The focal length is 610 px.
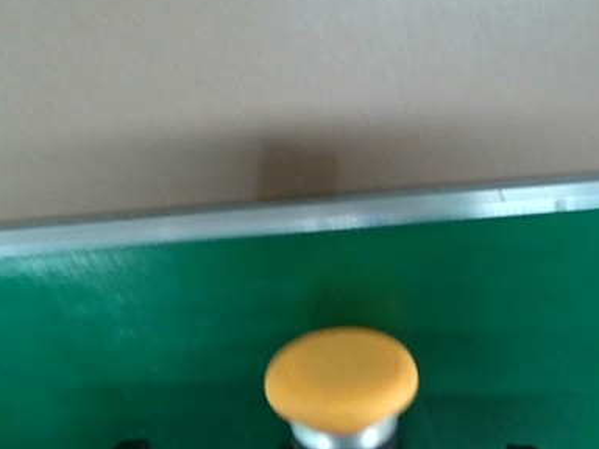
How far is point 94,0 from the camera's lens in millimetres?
221

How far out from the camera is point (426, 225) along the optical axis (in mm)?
156

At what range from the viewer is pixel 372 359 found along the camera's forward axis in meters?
0.168

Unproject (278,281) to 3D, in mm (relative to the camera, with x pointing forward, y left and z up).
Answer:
(166, 5, -16)

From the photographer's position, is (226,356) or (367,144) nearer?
(226,356)

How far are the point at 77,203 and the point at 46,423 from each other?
0.086m

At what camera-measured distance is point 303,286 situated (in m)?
0.165

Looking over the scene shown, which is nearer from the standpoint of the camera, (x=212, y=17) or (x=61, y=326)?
(x=61, y=326)

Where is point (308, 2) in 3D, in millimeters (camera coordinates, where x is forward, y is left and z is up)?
(211, -3, 77)

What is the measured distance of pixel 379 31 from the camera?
0.690ft

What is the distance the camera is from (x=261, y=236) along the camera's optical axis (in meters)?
0.163

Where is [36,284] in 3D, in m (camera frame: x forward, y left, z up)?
(0.178, 0.073, -0.017)

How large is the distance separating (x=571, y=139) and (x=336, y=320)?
115 millimetres

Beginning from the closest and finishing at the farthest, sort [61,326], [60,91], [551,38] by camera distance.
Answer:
1. [61,326]
2. [551,38]
3. [60,91]

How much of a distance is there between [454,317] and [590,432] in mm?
57

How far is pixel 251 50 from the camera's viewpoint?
0.218 meters

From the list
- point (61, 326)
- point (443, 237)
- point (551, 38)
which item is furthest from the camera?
point (551, 38)

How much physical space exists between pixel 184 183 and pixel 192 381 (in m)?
0.083

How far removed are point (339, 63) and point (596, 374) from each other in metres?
0.133

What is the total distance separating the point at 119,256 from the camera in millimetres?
171

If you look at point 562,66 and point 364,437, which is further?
point 562,66

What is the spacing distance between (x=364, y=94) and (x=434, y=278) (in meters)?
0.085

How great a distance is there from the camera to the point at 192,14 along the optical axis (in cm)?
21.8
